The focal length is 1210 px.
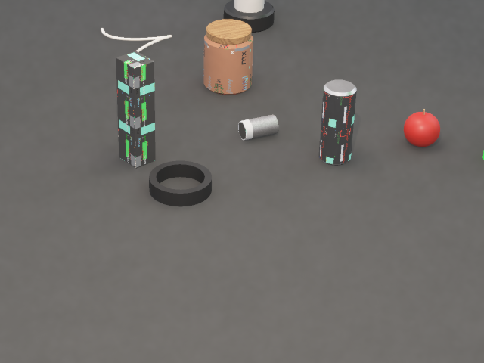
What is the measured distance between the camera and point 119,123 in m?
1.952

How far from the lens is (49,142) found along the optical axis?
6.636 feet

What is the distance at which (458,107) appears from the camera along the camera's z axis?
2170 millimetres

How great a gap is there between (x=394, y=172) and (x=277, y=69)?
0.407m

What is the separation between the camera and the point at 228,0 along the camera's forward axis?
2.549 metres

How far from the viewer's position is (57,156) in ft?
6.508

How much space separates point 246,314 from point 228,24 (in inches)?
27.60

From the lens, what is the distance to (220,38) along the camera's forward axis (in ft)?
6.976

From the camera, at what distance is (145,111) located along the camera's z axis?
1919mm

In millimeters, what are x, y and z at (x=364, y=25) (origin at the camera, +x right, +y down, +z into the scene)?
(248, -317, 2459)

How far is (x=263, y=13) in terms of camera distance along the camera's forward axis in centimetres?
241.1

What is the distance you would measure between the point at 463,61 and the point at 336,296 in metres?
0.809

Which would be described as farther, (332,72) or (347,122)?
(332,72)

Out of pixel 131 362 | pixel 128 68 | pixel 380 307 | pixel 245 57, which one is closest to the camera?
pixel 131 362

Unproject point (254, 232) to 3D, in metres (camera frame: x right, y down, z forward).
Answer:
(0.019, 0.076, 1.812)

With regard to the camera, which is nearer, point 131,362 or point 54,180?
point 131,362

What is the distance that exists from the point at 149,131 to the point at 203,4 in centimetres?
65.2
